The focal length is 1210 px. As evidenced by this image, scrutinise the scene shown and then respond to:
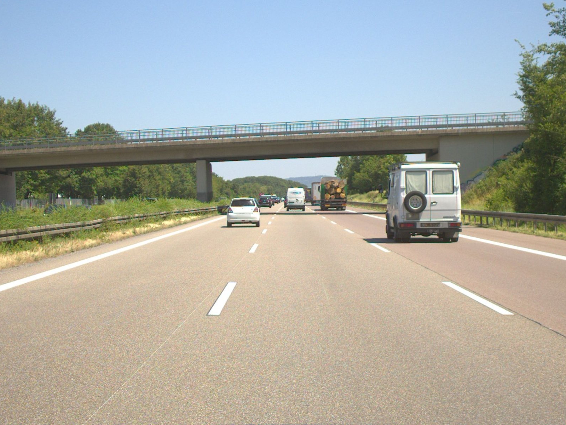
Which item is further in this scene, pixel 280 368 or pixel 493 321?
pixel 493 321

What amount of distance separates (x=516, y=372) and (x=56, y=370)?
403 centimetres

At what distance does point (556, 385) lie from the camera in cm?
972

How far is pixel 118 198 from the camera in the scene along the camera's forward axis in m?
55.5

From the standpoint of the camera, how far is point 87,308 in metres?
16.6

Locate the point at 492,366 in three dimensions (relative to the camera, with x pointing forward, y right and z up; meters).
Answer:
(10.92, 1.88, -1.37)

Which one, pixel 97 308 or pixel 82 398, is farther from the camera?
pixel 97 308

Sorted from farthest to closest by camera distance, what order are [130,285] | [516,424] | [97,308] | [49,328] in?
[130,285]
[97,308]
[49,328]
[516,424]

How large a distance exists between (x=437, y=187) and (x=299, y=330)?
25.4 m

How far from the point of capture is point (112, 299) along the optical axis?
17975mm

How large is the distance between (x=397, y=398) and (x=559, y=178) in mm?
54634

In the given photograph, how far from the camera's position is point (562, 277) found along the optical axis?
22.3m

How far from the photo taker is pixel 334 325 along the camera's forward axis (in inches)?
566

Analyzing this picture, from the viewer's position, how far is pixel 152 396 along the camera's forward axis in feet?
30.3

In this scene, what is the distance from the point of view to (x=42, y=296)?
61.6 ft

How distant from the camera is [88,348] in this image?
12.2 meters

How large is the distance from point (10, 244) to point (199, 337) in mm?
19096

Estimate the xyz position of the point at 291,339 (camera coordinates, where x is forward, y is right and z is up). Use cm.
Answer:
(1289, 9, -134)

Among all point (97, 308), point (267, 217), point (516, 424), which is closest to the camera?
point (516, 424)

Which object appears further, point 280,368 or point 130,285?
point 130,285

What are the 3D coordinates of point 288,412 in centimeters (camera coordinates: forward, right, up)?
(874, 4, -143)

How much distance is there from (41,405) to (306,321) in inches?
252

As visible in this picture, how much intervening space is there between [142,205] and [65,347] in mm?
44742
